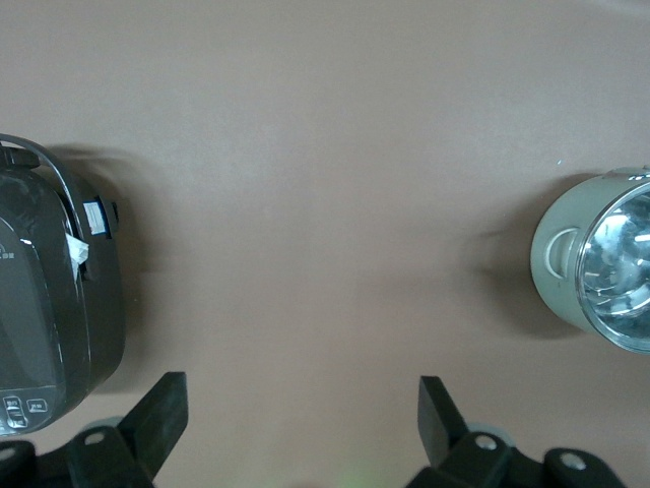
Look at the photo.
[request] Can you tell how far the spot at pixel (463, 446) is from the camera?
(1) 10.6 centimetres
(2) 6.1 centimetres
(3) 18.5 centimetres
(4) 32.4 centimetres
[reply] (1)
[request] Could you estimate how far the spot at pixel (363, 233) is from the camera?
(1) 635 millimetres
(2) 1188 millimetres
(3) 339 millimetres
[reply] (1)
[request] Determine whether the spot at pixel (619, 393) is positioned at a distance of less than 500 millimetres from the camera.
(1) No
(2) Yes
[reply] (1)
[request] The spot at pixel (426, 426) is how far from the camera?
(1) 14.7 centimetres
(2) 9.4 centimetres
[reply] (1)
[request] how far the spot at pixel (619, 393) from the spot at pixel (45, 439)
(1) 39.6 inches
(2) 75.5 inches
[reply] (1)
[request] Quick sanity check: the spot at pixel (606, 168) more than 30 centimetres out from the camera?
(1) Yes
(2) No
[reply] (1)
